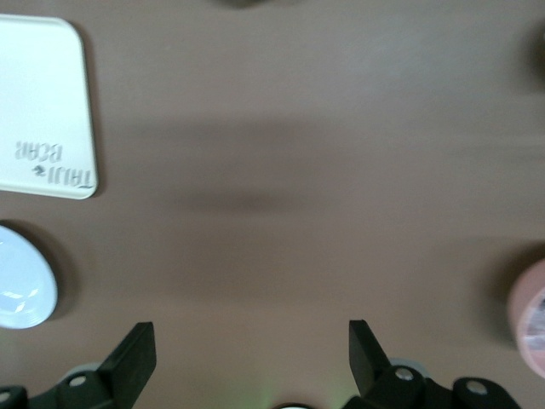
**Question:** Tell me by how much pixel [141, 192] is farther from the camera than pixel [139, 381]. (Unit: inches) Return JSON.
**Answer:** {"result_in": 15.9}

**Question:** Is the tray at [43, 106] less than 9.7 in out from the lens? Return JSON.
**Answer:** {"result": false}

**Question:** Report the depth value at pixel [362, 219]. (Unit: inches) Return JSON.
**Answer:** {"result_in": 19.5}

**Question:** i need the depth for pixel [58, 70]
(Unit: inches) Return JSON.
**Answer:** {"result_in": 19.0}

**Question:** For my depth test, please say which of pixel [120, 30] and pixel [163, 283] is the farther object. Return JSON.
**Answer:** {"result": "pixel [163, 283]"}

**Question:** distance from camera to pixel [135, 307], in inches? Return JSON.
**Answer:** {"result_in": 24.2}

